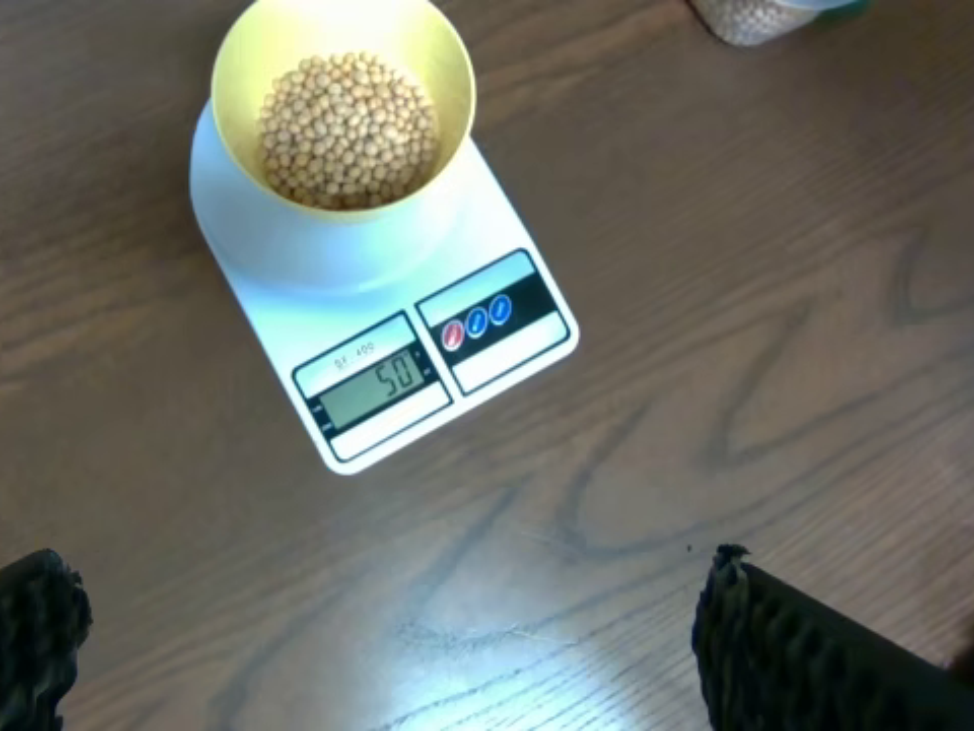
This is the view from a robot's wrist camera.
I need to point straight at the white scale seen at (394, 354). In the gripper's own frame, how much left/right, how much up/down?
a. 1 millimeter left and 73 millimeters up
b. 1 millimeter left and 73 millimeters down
b.
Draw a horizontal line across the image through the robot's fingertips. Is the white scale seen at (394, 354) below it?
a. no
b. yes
a.
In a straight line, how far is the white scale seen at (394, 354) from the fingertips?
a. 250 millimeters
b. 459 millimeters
a.
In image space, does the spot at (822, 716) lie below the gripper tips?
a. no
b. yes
b.
